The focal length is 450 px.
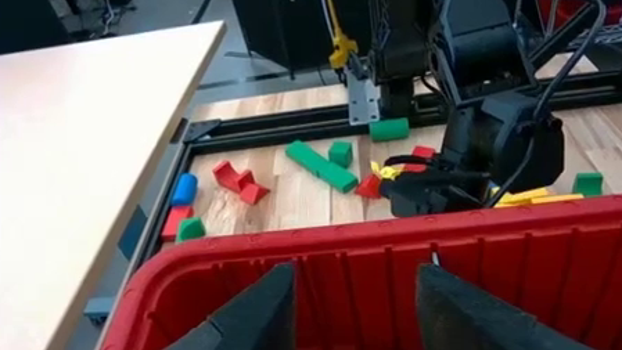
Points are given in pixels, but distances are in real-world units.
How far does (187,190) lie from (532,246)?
518mm

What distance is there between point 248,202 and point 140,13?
400.0cm

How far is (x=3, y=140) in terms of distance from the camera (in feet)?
2.881

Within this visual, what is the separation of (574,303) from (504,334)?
332 mm

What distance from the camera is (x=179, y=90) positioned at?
918mm

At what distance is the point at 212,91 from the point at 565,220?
9.026 ft

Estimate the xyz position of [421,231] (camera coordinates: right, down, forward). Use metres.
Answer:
(0.075, 0.038, 0.299)

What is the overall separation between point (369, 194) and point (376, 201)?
1.4cm

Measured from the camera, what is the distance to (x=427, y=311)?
9.4 centimetres

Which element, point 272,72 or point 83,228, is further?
point 272,72

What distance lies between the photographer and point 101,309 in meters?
0.565

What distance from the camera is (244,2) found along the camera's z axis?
9.032ft

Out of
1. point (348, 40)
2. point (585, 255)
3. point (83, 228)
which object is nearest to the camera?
point (585, 255)

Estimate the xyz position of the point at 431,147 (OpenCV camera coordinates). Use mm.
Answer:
(186, -42, 695)

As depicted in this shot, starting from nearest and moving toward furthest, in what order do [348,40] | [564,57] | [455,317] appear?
[455,317] → [564,57] → [348,40]

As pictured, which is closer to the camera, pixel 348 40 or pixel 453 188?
pixel 453 188

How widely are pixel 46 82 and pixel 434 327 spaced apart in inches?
47.06

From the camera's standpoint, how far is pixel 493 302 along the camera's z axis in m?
0.081

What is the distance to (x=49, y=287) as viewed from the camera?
1.810ft

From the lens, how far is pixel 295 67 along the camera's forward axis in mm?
2686

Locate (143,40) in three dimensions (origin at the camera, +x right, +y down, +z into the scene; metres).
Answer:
(-0.427, -0.341, 1.168)

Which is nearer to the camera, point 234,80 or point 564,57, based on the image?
point 564,57

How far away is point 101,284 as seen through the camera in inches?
23.20
